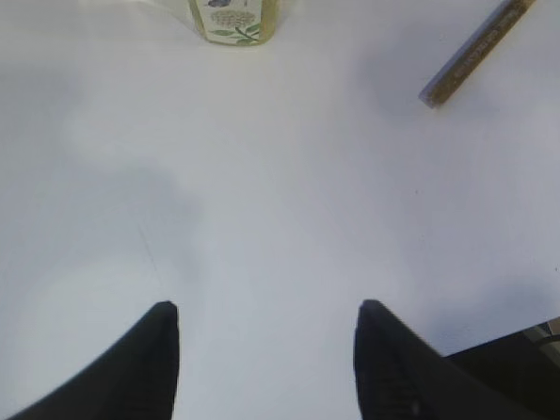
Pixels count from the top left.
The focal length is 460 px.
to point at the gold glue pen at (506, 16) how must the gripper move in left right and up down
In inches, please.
Right by 6.8 in, up by 3.3 in.
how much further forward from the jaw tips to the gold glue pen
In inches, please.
10.3 in.
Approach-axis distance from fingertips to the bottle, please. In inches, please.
8.6 in.
